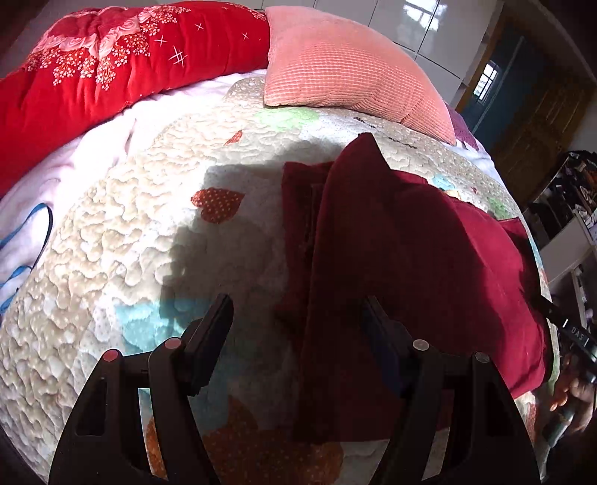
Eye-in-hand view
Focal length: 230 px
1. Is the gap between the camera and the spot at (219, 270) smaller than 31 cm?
Yep.
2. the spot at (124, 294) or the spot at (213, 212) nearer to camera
The spot at (124, 294).
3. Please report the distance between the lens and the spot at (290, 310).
13.5 cm.
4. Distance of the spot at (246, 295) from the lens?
14.7 cm.
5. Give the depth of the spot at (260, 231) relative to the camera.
17.8 cm.
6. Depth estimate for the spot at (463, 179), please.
33.3 cm.
